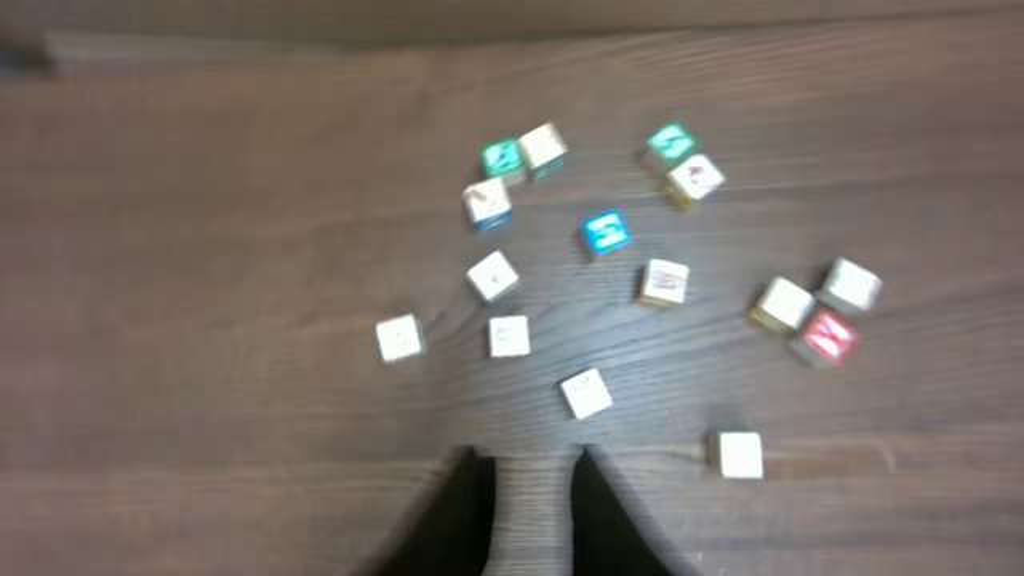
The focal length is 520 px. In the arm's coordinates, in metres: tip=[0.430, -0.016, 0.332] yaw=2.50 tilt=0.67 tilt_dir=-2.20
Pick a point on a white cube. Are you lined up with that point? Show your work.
White cube: pixel (584, 391)
Going straight down, the gripper lands at: (517, 416)
Offset right in the picture: about 0.052 m
Offset up in the picture: about 0.021 m
Picture right, in the arm's axes = (cos(yaw), sin(yaw)) = (cos(2.50), sin(2.50)) = (-0.801, 0.598)
Picture up, in the arm's axes = (-sin(yaw), cos(yaw)) = (-0.598, -0.801)
Move = offset right * picture right + offset up * picture up = 0.052 * (-0.801, 0.598) + 0.021 * (-0.598, -0.801) = (-0.054, 0.014) m
Target = tip + move = (0.430, -0.016) + (-0.054, 0.014) = (0.376, -0.002) m
Distance to move = sqrt((-0.054)^2 + 0.014^2) = 0.056 m
Lined up (within 0.02 m)? 0.056 >= 0.02, so no
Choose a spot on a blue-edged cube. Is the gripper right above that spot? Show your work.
Blue-edged cube: pixel (605, 231)
Going straight down, the gripper lands at: (517, 416)
Offset right in the picture: about 0.071 m
Offset up in the picture: about 0.148 m
Picture right, in the arm's axes = (cos(yaw), sin(yaw)) = (cos(2.50), sin(2.50)) = (-0.801, 0.598)
Picture up, in the arm's axes = (-sin(yaw), cos(yaw)) = (-0.598, -0.801)
Move = offset right * picture right + offset up * picture up = 0.071 * (-0.801, 0.598) + 0.148 * (-0.598, -0.801) = (-0.145, -0.076) m
Target = tip + move = (0.430, -0.016) + (-0.145, -0.076) = (0.285, -0.092) m
Distance to move = sqrt((-0.145)^2 + (-0.076)^2) = 0.164 m
Lined up (within 0.02 m)? 0.164 >= 0.02, so no
